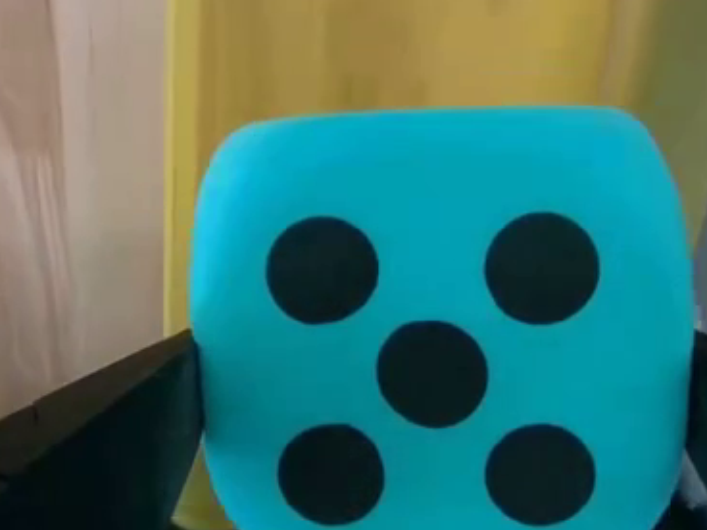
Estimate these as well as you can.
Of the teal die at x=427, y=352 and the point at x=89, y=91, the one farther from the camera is the point at x=89, y=91.
